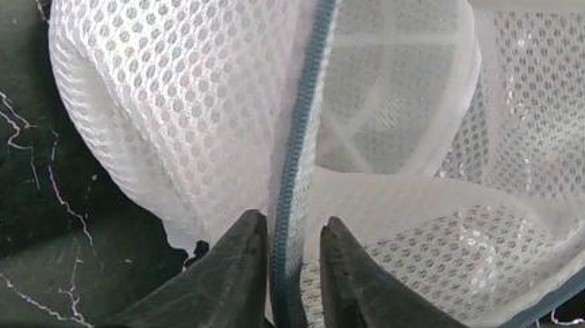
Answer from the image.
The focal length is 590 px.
My fingers vs the laundry bag near <392, 19>: how far apart, left to right?
(A) 3.8 centimetres to the right
(B) 3.8 centimetres to the left
-> A
tcp to the laundry bag near <392, 19> along the approach axis, how far
(A) 10.3 centimetres
(B) 5.4 centimetres
-> A
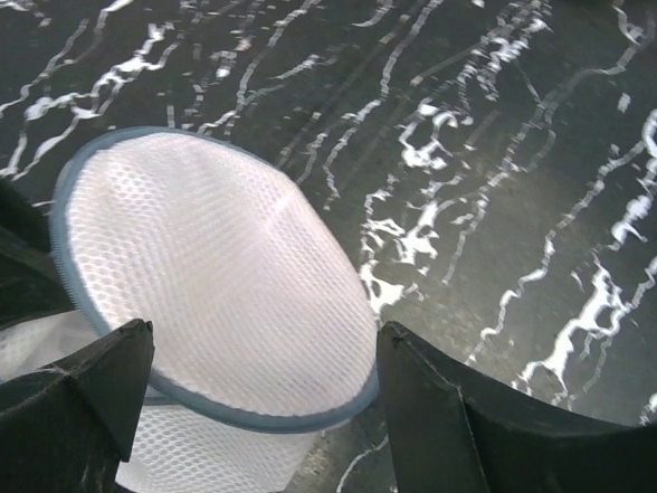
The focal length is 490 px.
My fingers vs the laundry bag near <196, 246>: how far apart, left to right?
(A) 3.0 centimetres to the left
(B) 3.0 centimetres to the right
-> A
tcp to the laundry bag along the approach axis, how far
(A) 9.9 centimetres
(B) 16.7 centimetres
(C) 5.9 centimetres
(D) 3.5 centimetres
-> C
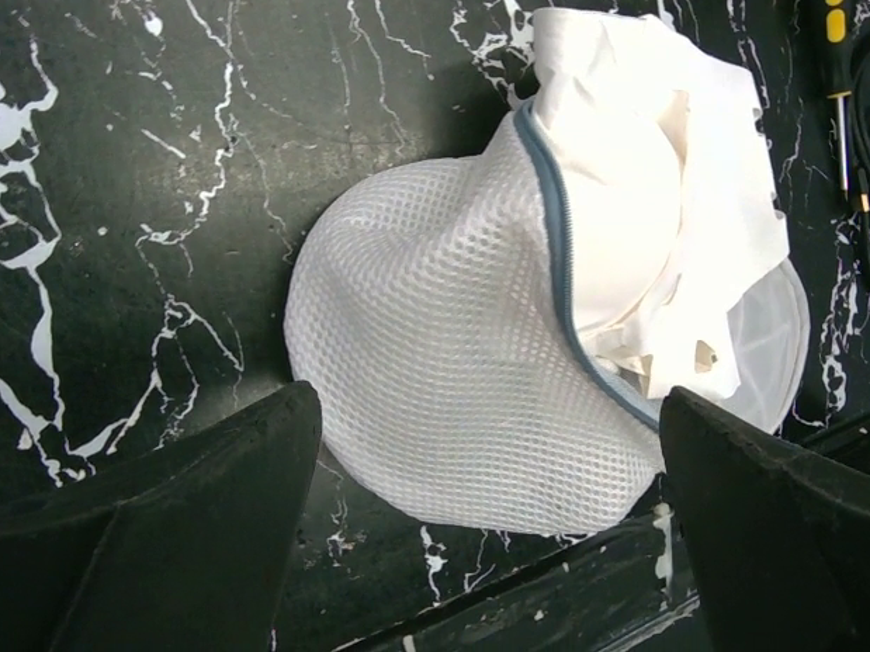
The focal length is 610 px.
My fingers vs the laundry bag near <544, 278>: how far apart, left to right?
-> 1.6 centimetres to the right
tcp to the screwdriver along the approach axis, how far
(A) 58.6 centimetres
(B) 30.0 centimetres
-> B
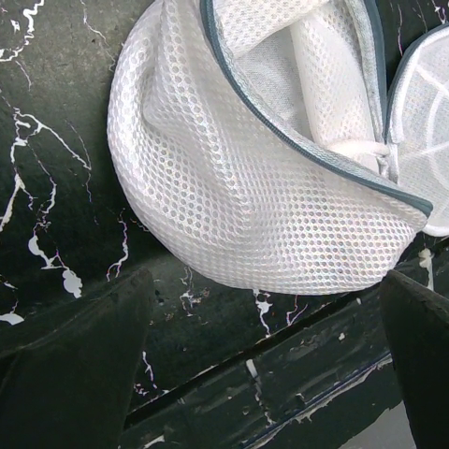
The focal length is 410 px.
My fingers vs the laundry bag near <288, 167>: how far apart, left to right?
-> 1.0 centimetres to the right
tcp to the laundry bag along the approach axis, how far
(A) 2.2 centimetres
(B) 6.2 centimetres
(C) 3.7 centimetres
-> B
